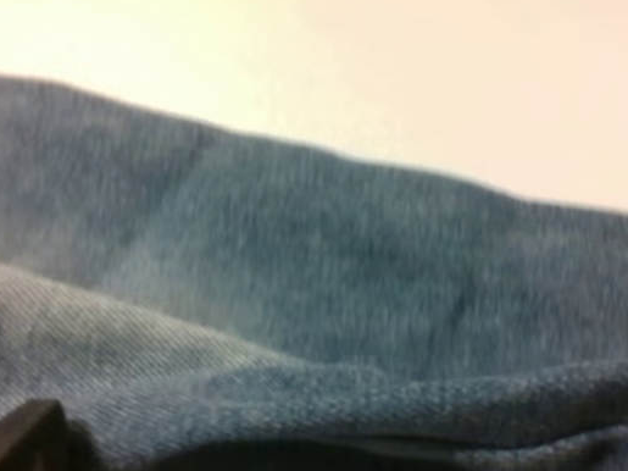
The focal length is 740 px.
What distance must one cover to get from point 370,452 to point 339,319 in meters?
0.030

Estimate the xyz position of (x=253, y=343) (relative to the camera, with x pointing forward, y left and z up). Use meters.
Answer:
(0.152, 0.013, -0.022)

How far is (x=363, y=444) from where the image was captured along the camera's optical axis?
0.439 feet

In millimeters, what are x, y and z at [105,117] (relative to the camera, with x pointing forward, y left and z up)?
(179, 49, 28)

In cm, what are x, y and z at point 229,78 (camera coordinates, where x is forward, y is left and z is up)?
(19.9, 2.2, 4.1)

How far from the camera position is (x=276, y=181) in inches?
6.81

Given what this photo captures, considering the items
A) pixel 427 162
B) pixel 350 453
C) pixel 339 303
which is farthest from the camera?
pixel 427 162

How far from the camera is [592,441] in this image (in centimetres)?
13.4

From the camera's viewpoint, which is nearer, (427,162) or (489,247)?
(489,247)

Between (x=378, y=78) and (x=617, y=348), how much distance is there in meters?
0.092

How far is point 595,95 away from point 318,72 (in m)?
0.072

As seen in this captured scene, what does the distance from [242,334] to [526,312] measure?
0.060 metres

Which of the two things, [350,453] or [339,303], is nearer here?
[350,453]

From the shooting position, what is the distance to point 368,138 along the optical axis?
0.617ft

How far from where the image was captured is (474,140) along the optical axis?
187 mm

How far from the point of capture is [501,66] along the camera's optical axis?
19.9cm

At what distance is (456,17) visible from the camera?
207 millimetres

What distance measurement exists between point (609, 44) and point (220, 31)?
10.5cm

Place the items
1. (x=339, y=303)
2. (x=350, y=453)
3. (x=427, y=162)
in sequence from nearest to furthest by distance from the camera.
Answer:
1. (x=350, y=453)
2. (x=339, y=303)
3. (x=427, y=162)

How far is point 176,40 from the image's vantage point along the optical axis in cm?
20.4

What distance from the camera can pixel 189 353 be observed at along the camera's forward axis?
14.1cm

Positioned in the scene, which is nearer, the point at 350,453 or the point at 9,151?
the point at 350,453

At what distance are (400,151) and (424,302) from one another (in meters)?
0.046
